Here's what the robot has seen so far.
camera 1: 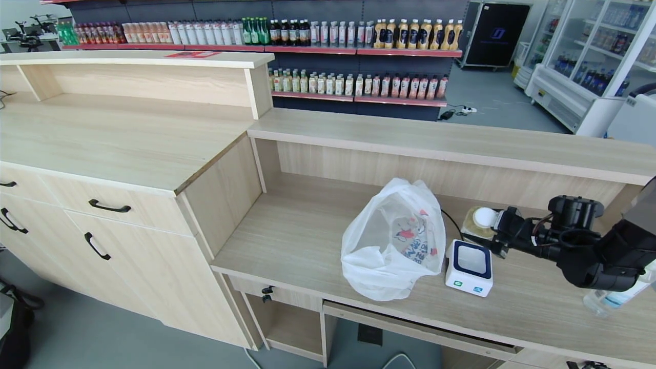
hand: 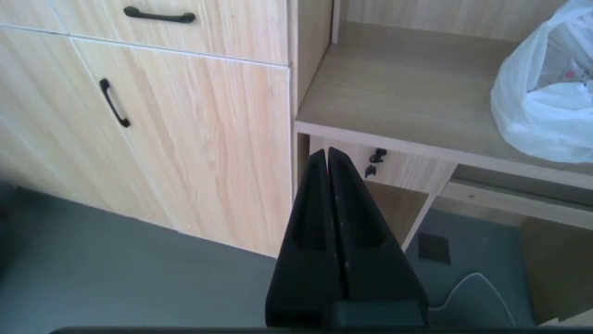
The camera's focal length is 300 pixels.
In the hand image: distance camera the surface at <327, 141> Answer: 580 mm.
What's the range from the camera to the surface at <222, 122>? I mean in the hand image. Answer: Somewhere near 600 mm.
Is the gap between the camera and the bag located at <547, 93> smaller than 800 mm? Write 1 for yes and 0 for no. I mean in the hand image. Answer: 1
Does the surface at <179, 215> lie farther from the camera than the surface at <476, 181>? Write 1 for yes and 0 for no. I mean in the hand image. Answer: 1
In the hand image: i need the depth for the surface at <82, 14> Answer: Close to 498 mm.
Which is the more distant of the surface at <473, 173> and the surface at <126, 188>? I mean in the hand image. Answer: I'd go with the surface at <126, 188>.
